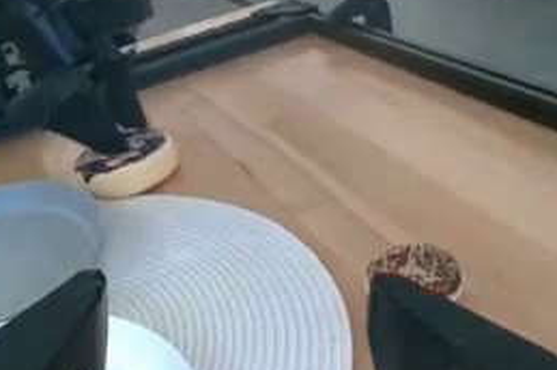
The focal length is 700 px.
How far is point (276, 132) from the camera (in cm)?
58.1
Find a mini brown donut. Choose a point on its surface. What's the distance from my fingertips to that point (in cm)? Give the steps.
Where the fingertips would meet: pixel (246, 313), depth ≈ 10.9 cm
Mini brown donut: pixel (418, 263), depth ≈ 36.5 cm
Forward = object depth - fingertip depth = 36.5 - 10.9 = 25.6 cm
Right of the fingertips ≈ 11.4 cm
Down from the fingertips ≈ 1.8 cm
Straight-line distance = √(forward² + right² + down²) = √(25.6² + 11.4² + 1.8²) = 28.1 cm
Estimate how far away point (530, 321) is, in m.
0.330
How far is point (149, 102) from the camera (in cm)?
71.8
